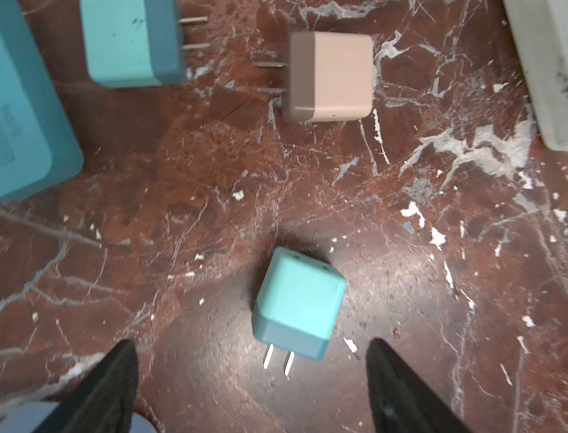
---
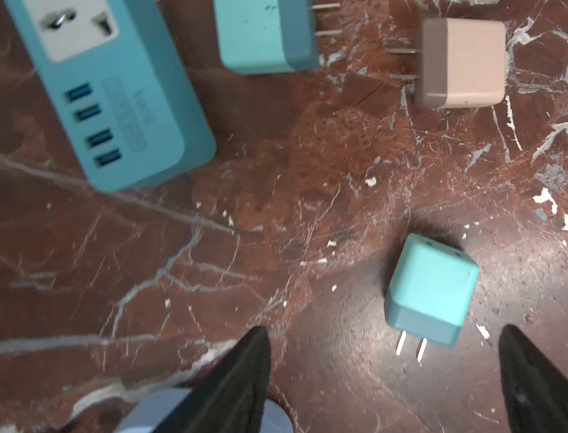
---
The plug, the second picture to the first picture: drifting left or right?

left

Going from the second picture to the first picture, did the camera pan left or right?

right

